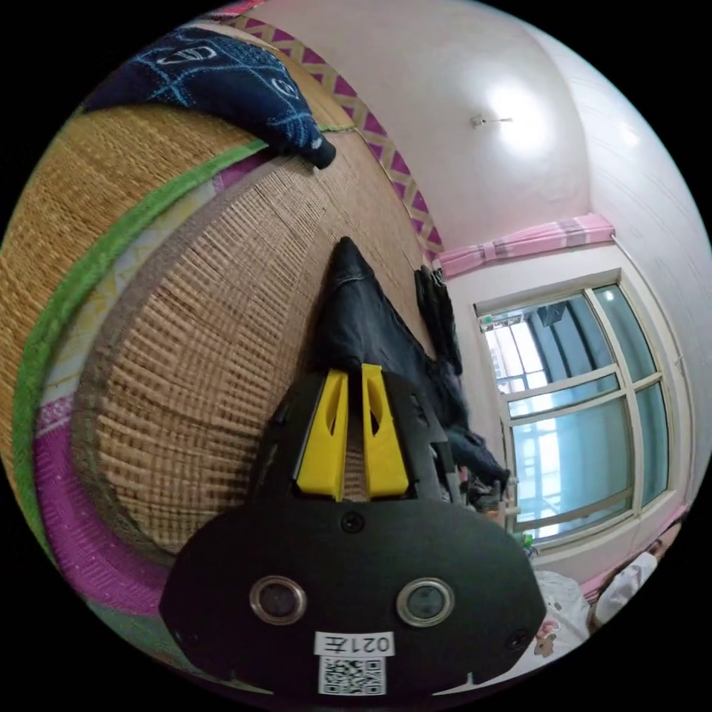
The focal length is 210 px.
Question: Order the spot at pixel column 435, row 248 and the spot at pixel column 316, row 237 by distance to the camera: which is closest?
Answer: The spot at pixel column 316, row 237.

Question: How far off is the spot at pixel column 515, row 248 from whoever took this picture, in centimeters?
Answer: Roughly 185 centimetres.

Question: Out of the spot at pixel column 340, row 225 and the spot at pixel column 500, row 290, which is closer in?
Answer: The spot at pixel column 340, row 225.

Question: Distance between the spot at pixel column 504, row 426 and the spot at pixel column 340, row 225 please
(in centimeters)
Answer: Roughly 211 centimetres.

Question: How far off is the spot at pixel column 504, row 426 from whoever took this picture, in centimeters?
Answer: Roughly 165 centimetres.

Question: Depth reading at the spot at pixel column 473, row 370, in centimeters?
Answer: Roughly 186 centimetres.

